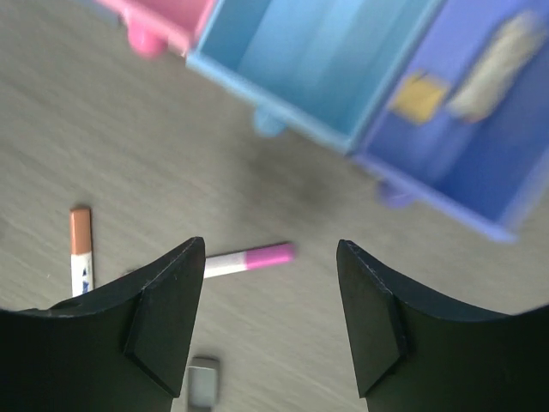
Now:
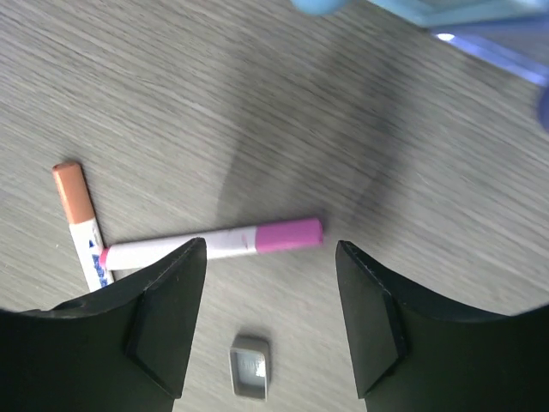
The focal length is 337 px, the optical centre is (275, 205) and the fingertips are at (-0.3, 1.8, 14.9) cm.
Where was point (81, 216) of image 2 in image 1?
[82, 249]
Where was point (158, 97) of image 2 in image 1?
[161, 167]
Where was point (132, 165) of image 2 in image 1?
[131, 213]
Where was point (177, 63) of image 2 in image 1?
[178, 147]
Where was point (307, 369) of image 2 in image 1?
[249, 387]
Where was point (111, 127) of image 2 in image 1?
[121, 185]
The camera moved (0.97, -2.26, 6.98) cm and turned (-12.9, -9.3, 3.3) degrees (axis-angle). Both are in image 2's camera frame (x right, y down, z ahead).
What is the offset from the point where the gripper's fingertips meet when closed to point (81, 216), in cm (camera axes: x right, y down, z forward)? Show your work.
In image 1: (82, 249)
Lens distortion: small
Without the rotation = (82, 249) rotated by (12.9, 9.3, -3.3) degrees = (151, 181)
Disparity in x = 151 - 81 = 70 px
Pixels from centre = 151 - 275 = -124 px
Depth = (focal length · move right - pixels from centre · move ahead) / disparity = (337 · 0.97 - (-124) · 6.98) / 70 = (326.89 - (-865.52)) / 70 = 1192.41 / 70 = 17.0 cm
Right of the camera = (x - centre x) · depth / focal length = (81 - 275) · 17.0 / 337 = -9.8 cm
Down from the camera = (y - centre y) · depth / focal length = (216 - 205) · 17.0 / 337 = 0.6 cm
Offset = (right, down, depth) - fingertips = (-9.8, 0.6, 17.0) - (-0.3, 1.8, 14.9) = (-9.5, -1.2, 2.1) cm
If I closed now, would that point be between the fingertips? no
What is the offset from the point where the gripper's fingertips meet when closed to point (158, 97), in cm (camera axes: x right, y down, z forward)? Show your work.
In image 1: (161, 167)
Lens distortion: small
Without the rotation = (161, 167) rotated by (12.9, 9.3, -3.3) degrees = (211, 95)
Disparity in x = 211 - 158 = 53 px
Pixels from centre = 211 - 275 = -64 px
Depth = (focal length · move right - pixels from centre · move ahead) / disparity = (337 · 0.97 - (-64) · 6.98) / 53 = (326.89 - (-446.72)) / 53 = 773.61 / 53 = 14.6 cm
Right of the camera = (x - centre x) · depth / focal length = (158 - 275) · 14.6 / 337 = -5.1 cm
Down from the camera = (y - centre y) · depth / focal length = (97 - 205) · 14.6 / 337 = -4.7 cm
Offset = (right, down, depth) - fingertips = (-5.1, -4.7, 14.6) - (-0.3, 1.8, 14.9) = (-4.8, -6.5, -0.3) cm
If I closed now, would that point be between the fingertips? no
